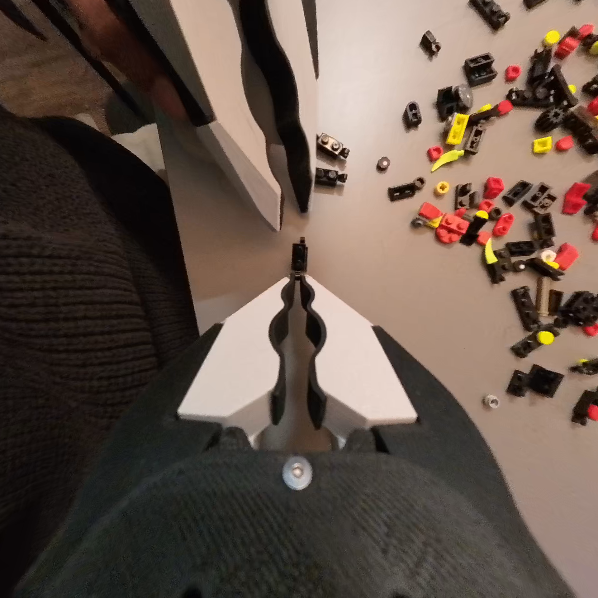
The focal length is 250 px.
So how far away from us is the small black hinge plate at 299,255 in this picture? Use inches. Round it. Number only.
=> 6
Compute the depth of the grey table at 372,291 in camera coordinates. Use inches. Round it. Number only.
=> 7
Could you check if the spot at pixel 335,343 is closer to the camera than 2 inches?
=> No
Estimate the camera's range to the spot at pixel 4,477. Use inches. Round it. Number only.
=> 4
